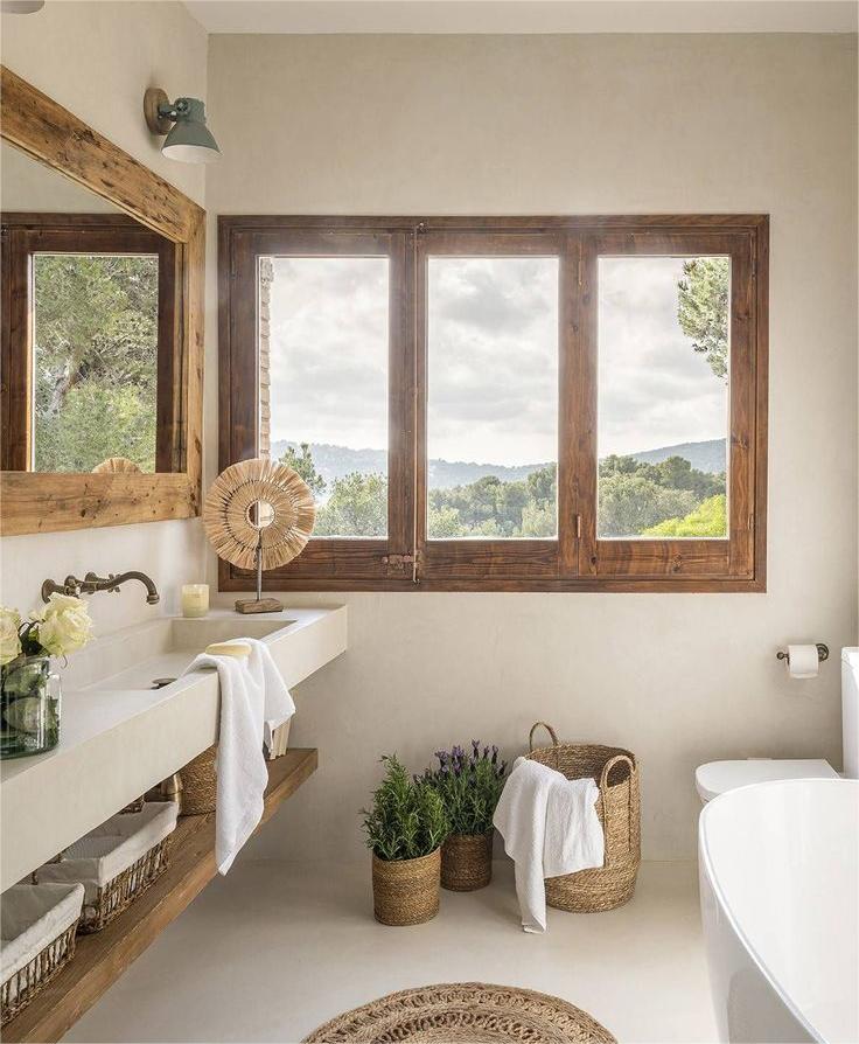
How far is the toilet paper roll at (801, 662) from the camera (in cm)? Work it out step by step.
Endpoints: (803, 644), (803, 679)
Real size ≈ 11.6 cm
Apparent size = 679 − 644 = 35 px
Focal length ≈ 900 px
Depth = focal length × real size ÷ apparent size = 900 × 11.6 ÷ 35 = 298.3 cm
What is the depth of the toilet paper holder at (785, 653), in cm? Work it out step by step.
Endpoints: (776, 658), (829, 650)
Real size ≈ 18.6 cm
Apparent size = √((829 − 776)² + (658 − 650)²) = 54 px
Depth = focal length × real size ÷ apparent size = 900 × 18.6 ÷ 54 = 310.0 cm
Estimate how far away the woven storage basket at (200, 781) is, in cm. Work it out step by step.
Endpoints: (206, 749), (206, 814)
Real size ≈ 17.5 cm
Apparent size = 814 − 749 = 65 px
Depth = focal length × real size ÷ apparent size = 900 × 17.5 ÷ 65 = 242.3 cm
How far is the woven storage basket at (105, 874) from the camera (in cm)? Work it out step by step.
Endpoints: (33, 879), (177, 805)
Real size ≈ 35.2 cm
Apparent size = √((177 − 33)² + (879 − 805)²) = 162 px
Depth = focal length × real size ÷ apparent size = 900 × 35.2 ÷ 162 = 195.6 cm
